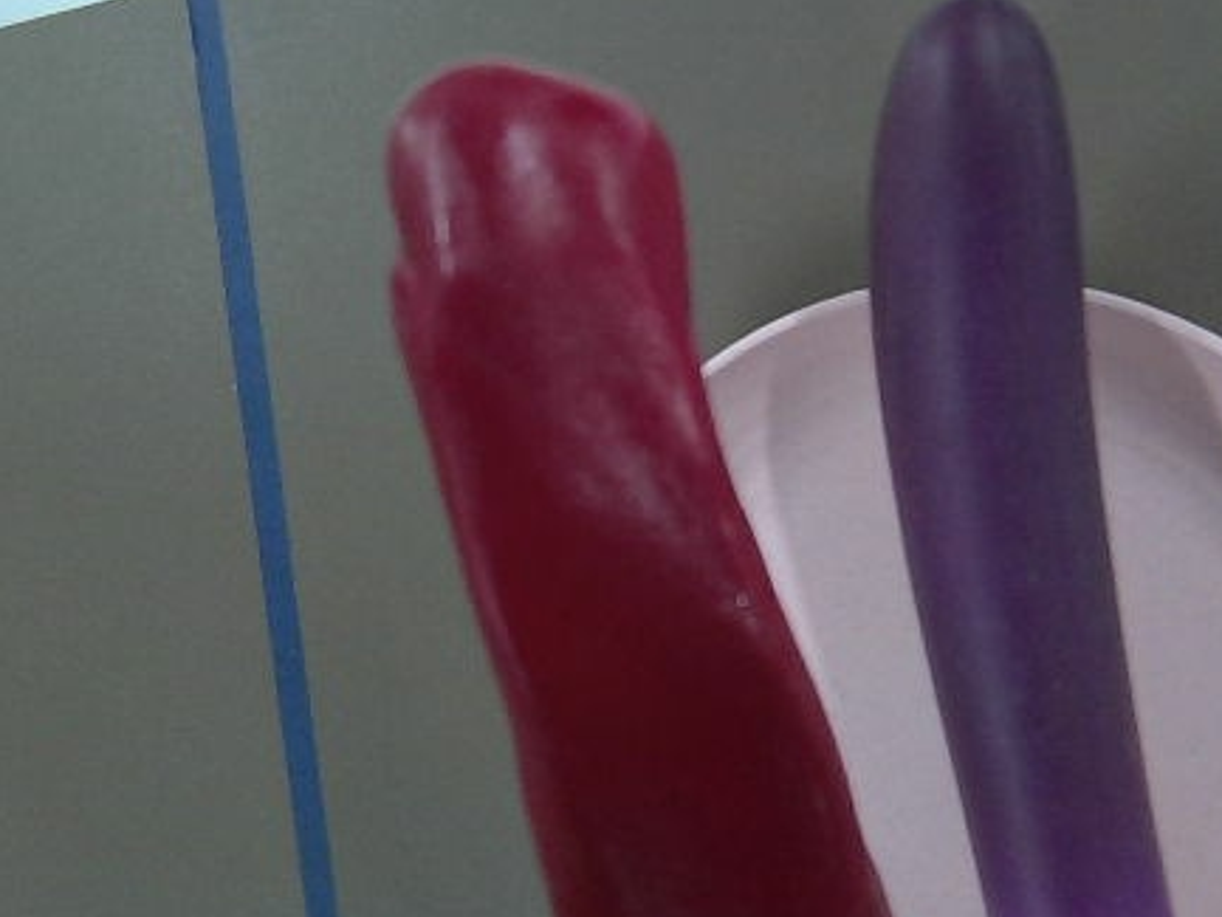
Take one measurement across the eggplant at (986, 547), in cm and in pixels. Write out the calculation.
Real size ≈ 4.1 cm
Edges: (908, 558), (1103, 531)
Size in the image = sqrt((1103 - 908)^2 + (558 - 531)^2) = 197 px
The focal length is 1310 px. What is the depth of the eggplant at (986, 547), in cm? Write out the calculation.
Depth = focal length * real size / size in the image = 1310 * 4.1 / 197 = 27.3 cm
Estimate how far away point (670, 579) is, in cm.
15.0
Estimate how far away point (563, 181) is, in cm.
17.6
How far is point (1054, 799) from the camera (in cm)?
27.2
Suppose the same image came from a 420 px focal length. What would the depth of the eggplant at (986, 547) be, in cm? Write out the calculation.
Depth = focal length * real size / size in the image = 420 * 4.1 / 197 = 8.7 cm
